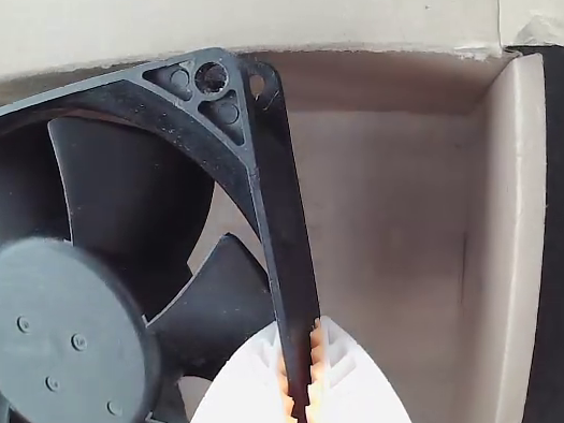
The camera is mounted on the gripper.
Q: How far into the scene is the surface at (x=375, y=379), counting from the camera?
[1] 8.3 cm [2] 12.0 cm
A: [2]
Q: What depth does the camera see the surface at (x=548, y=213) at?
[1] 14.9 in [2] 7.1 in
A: [2]
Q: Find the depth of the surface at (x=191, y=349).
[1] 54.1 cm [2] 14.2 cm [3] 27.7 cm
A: [2]
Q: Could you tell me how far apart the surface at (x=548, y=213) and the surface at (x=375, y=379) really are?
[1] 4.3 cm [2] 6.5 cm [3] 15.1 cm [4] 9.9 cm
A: [4]
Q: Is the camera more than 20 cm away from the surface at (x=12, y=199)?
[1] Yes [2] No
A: [2]
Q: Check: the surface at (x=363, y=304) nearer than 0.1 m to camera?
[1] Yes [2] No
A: [2]
